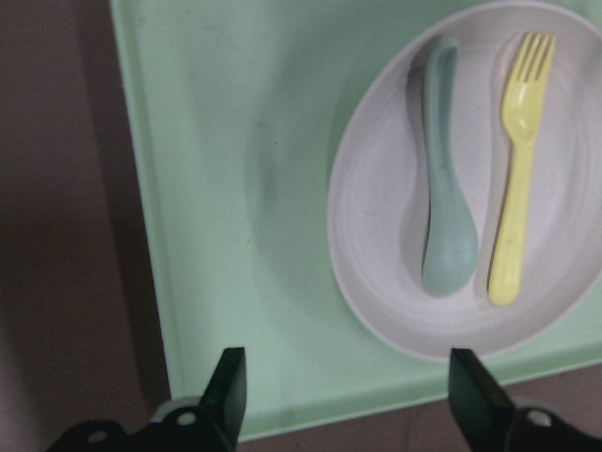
The plate @ (x=376, y=217) has a depth from the camera of 27.4 cm.
Out of the fork @ (x=518, y=169) and the point at (x=96, y=187), closest to the camera is the point at (x=96, y=187).
The image puts the point at (x=21, y=48) at a depth of 21.0 cm.
The estimated depth of the point at (x=195, y=30) from the camera is 22.8 cm.
The point at (x=190, y=39) lies at roughly 22.8 cm from the camera.
The image puts the point at (x=175, y=266) at a depth of 25.2 cm.
